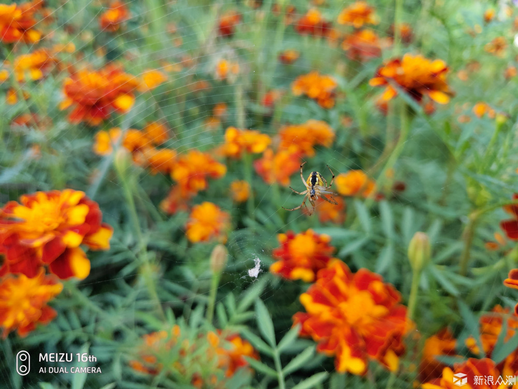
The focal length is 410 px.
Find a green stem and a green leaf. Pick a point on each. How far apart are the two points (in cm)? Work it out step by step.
Green stem: pixel (139, 235), depth ≈ 21.3 cm
Green leaf: pixel (265, 322), depth ≈ 18.2 cm
Gap across the image ≈ 7.4 cm
Depth gap = 21.3 − 18.2 = 3.1 cm
Distance = √(gap across the image² + depth gap²) = √(7.4² + 3.1²) = 8.0 cm
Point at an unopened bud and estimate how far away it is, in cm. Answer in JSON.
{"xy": [419, 251], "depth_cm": 18.3}
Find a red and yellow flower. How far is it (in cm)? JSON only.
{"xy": [354, 319], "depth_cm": 18.5}
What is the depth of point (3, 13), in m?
0.244
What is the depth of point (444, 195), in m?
0.276
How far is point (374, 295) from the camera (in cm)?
18.8
